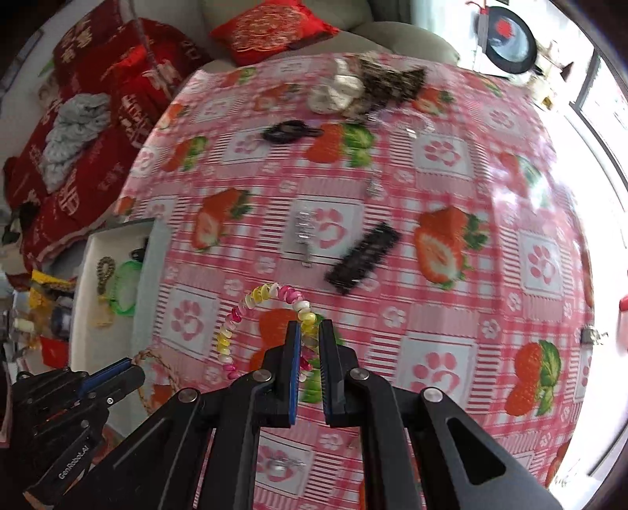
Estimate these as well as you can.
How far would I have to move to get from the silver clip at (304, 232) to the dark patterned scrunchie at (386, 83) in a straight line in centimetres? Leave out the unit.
24.6
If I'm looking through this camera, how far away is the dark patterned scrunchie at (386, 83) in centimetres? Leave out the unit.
24.8
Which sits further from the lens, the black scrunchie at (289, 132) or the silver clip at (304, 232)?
black scrunchie
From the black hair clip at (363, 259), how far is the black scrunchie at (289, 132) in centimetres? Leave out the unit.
19.9
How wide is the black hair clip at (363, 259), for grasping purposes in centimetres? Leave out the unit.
2.6
